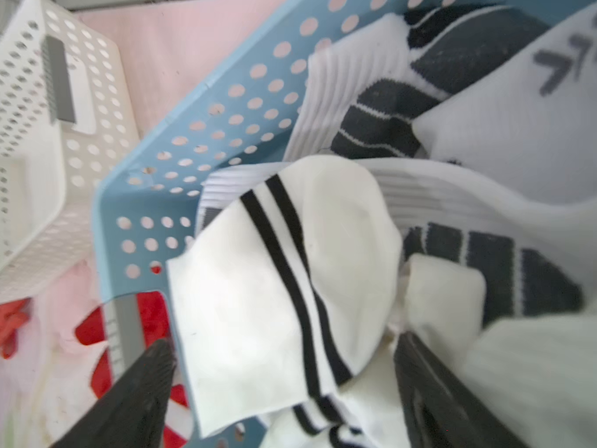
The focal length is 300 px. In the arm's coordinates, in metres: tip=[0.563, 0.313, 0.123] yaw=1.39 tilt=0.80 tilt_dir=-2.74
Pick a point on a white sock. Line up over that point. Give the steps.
White sock: at (287, 294)
Spot straight below the gripper: (299, 342)
Gap right in the image: about -0.005 m
Gap up in the image: about 0.015 m
Image right, in the arm's axes = (cos(yaw), sin(yaw)) = (cos(1.39), sin(1.39)) = (0.180, 0.984)
Image up, in the arm's axes = (-sin(yaw), cos(yaw)) = (-0.984, 0.180)
Move = gap right * image right + gap up * image up = -0.005 * (0.180, 0.984) + 0.015 * (-0.984, 0.180) = (-0.016, -0.002) m
Goal = tip + move = (0.563, 0.313) + (-0.016, -0.002) = (0.547, 0.311) m
Distance to move = sqrt((-0.016)^2 + (-0.002)^2) = 0.016 m
Lined up before the move (within 0.02 m)? 0.016 < 0.02, so yes
